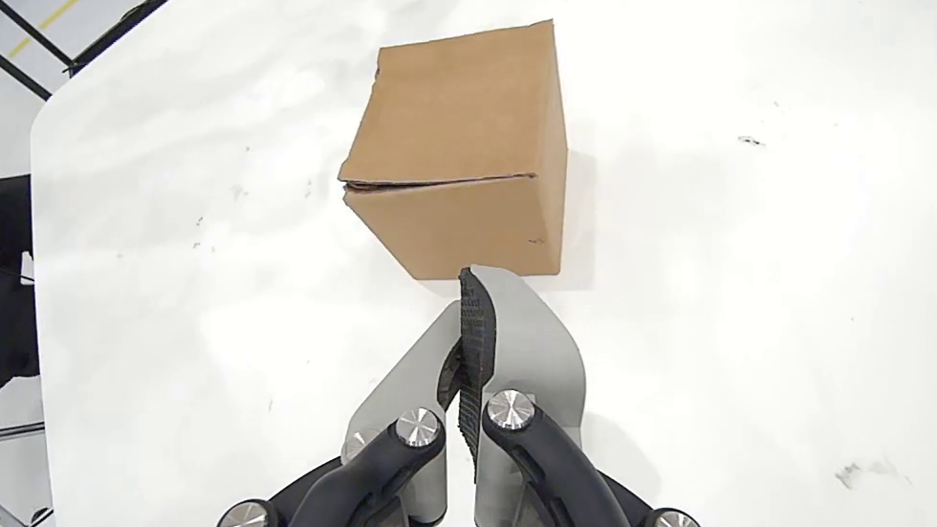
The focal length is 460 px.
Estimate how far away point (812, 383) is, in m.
0.18
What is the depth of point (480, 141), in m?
0.17
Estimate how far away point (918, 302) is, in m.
0.17
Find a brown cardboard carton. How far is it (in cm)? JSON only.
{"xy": [452, 171], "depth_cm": 17.1}
